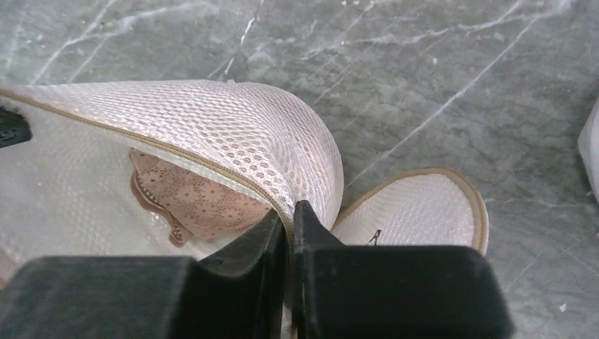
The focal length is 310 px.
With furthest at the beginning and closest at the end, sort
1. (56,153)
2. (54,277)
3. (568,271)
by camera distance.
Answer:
(56,153)
(568,271)
(54,277)

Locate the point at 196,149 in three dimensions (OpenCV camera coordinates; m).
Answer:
(-0.045, -0.008, 0.126)

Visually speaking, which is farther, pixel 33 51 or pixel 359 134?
pixel 33 51

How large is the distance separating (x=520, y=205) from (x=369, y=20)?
19.8 centimetres

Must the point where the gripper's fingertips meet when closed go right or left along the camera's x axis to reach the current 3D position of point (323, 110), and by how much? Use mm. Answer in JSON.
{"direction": "right", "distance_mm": 22}

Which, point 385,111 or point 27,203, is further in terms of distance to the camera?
point 27,203

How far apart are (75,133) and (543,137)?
42.1cm

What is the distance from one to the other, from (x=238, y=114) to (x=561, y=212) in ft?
0.860

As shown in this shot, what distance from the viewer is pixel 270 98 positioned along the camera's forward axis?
7.98 inches

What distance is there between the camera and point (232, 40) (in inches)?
10.96

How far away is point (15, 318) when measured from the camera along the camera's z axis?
3.0 cm

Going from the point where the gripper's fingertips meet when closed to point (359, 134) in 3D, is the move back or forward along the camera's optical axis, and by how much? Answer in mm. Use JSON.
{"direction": "forward", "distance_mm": 114}

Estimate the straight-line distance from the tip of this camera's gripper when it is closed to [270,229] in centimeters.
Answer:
4.8

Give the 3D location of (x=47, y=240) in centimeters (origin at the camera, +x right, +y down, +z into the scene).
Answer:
(-25.4, 7.1, 29.9)

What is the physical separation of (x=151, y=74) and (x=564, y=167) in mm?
366

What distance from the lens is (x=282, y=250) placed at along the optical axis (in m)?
0.085

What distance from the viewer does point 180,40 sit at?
28.4cm

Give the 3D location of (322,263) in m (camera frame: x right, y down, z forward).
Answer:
(0.002, 0.010, 0.034)

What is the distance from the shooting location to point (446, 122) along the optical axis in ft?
0.835

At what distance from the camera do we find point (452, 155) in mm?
254

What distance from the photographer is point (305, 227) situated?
0.102m

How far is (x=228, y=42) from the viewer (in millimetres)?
279

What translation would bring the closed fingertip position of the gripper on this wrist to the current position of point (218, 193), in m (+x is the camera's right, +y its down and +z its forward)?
(-0.058, 0.000, 0.078)

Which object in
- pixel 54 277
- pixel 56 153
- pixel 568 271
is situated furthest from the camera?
pixel 56 153

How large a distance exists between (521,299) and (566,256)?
0.049 m

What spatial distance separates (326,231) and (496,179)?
0.213 m

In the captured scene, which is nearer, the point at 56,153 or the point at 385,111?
the point at 385,111
